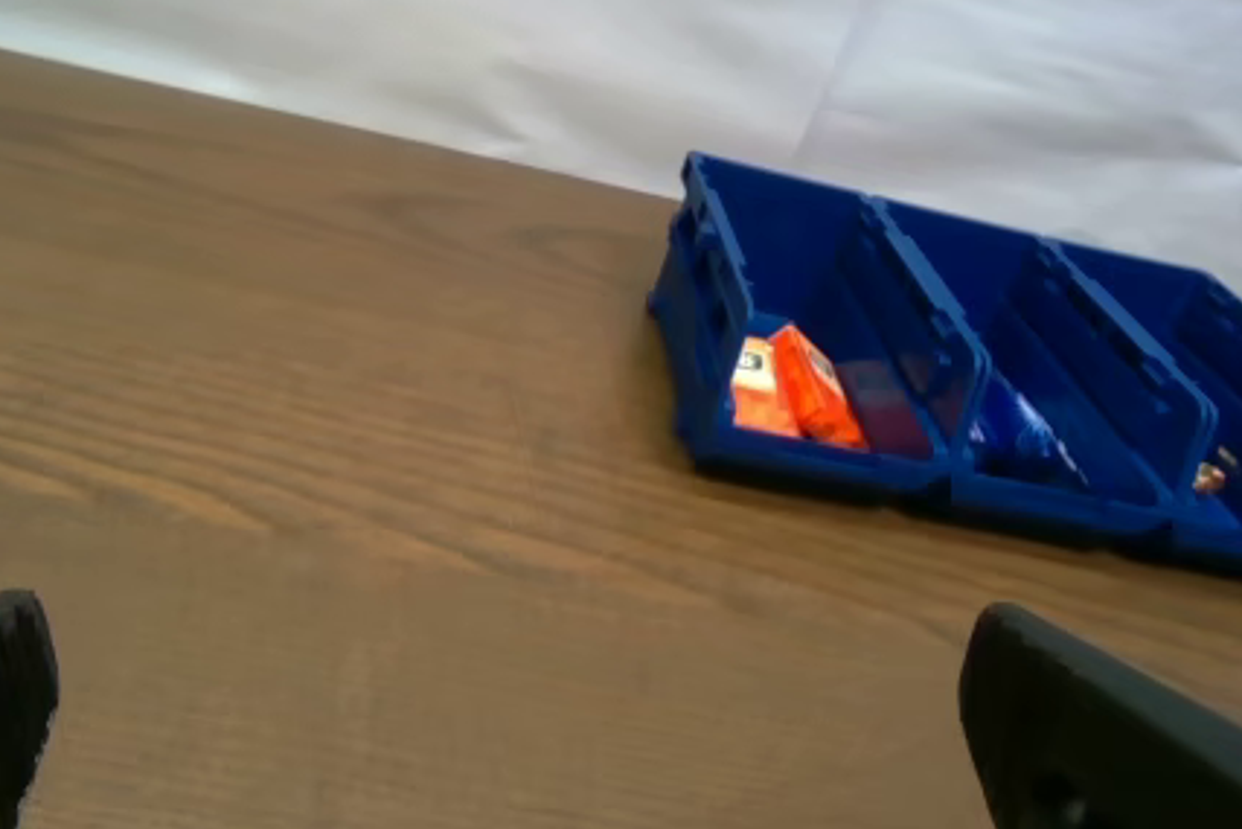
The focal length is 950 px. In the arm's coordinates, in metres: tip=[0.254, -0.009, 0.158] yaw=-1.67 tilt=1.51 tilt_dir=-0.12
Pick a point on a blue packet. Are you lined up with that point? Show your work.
Blue packet: at (1025, 452)
Where the gripper would land if lowered straight down: below the picture
Offset right in the picture ≈ 0.243 m
Offset up in the picture ≈ 0.255 m
Picture right, in the arm's axes = (cos(yaw), sin(yaw)) = (cos(-1.67), sin(-1.67)) = (-0.099, -0.995)
Picture up, in the arm's axes = (-sin(yaw), cos(yaw)) = (0.995, -0.099)
Move = offset right · picture right + offset up · picture up = 0.243 · (-0.099, -0.995) + 0.255 · (0.995, -0.099) = (0.230, -0.267) m
Target = tip + move = (0.254, -0.009) + (0.230, -0.267) = (0.484, -0.276) m
Distance to move = √(0.230² + (-0.267)²) = 0.352 m
Lined up (within 0.02 m)? 0.352 ≥ 0.02, so no
